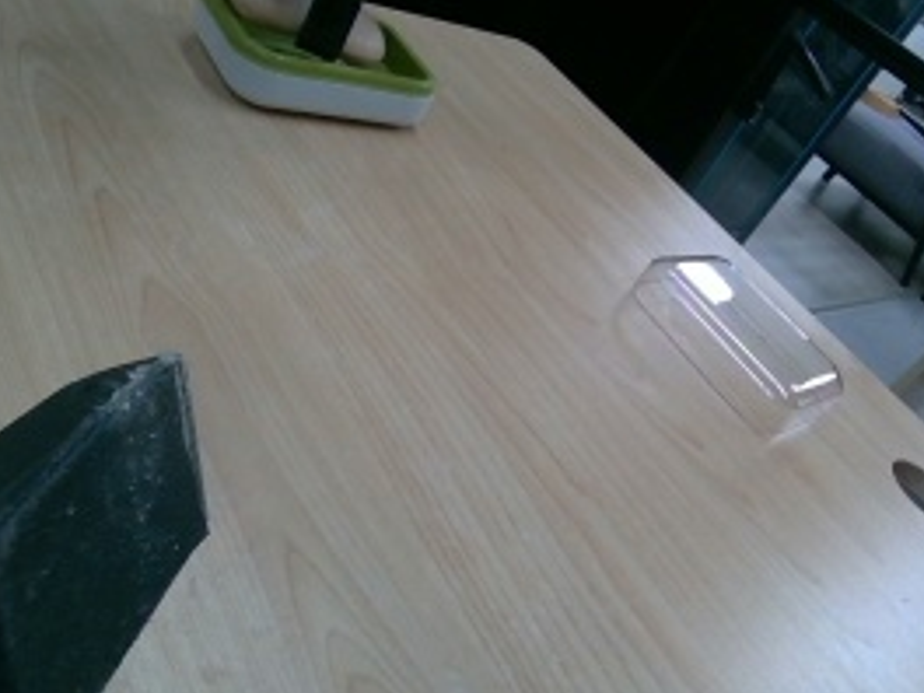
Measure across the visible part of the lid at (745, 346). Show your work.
True size ≈ 12.4 cm
Edge pixels: (658, 259), (804, 405)
Size in the image = sqrt((804 - 658)^2 + (405 - 259)^2) = 206 px
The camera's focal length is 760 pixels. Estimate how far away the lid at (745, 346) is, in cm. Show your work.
Depth = focal length * true size / size in the image = 760 * 12.4 / 206 = 45.7 cm
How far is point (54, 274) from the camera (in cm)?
27.9
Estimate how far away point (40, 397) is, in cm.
24.1
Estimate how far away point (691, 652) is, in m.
0.285
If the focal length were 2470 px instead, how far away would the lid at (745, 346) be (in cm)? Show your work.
Depth = focal length * true size / size in the image = 2470 * 12.4 / 206 = 148.7 cm
